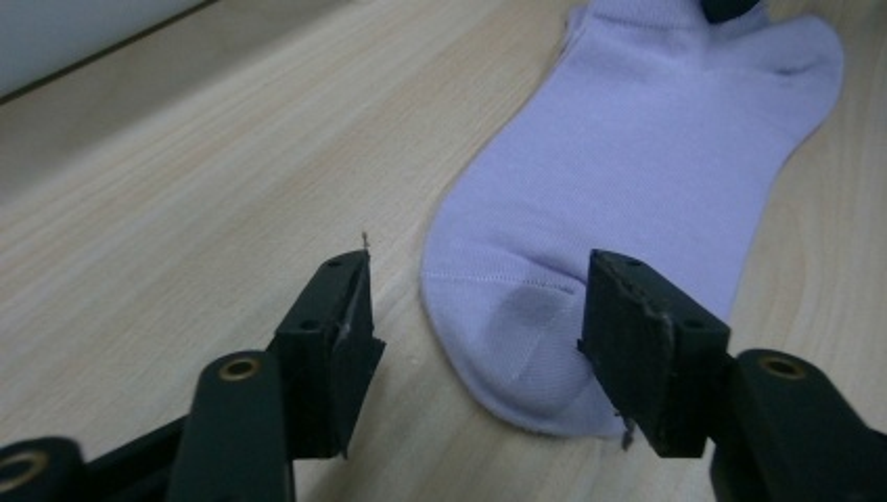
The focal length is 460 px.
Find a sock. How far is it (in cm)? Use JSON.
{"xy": [630, 166], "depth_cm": 15.2}
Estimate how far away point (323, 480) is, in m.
0.100
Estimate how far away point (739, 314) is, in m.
0.134
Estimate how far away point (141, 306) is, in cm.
11.2
